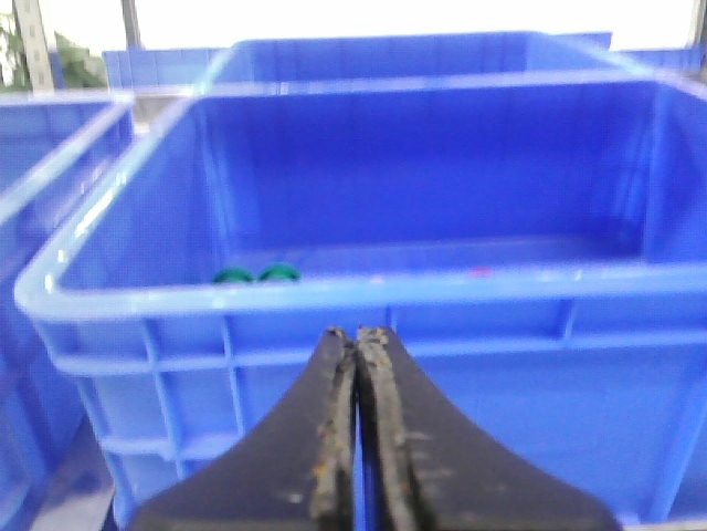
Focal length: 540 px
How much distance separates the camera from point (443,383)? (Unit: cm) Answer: 22.8 cm
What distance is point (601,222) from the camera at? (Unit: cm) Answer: 54.5 cm
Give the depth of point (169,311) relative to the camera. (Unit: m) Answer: 0.197 m
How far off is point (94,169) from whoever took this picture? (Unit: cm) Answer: 36.9 cm
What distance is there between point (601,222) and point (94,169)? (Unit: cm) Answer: 45.7 cm
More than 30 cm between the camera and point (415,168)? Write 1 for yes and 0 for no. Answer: 1
